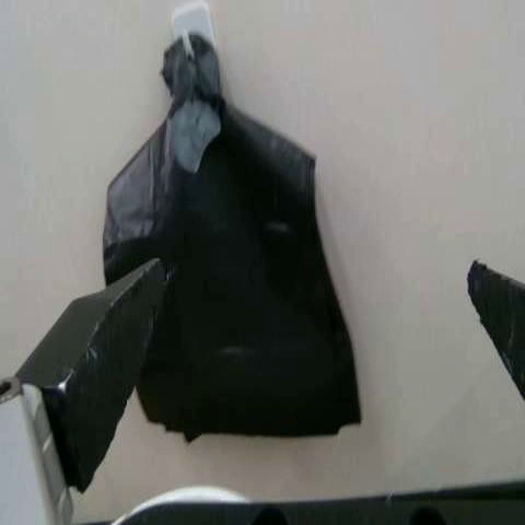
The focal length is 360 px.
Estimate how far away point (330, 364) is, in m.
0.464
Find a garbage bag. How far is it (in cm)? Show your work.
Location: (249, 356)
Opposite edges: (104, 265), (316, 223)
Apparent size = √((316 − 104)² + (265 − 223)²) = 216 px
True size ≈ 28.4 cm
Distance from the camera = focal length × true size / apparent size = 360 × 28.4 / 216 = 47.3 cm
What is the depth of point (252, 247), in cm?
44.5
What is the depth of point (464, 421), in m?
0.545
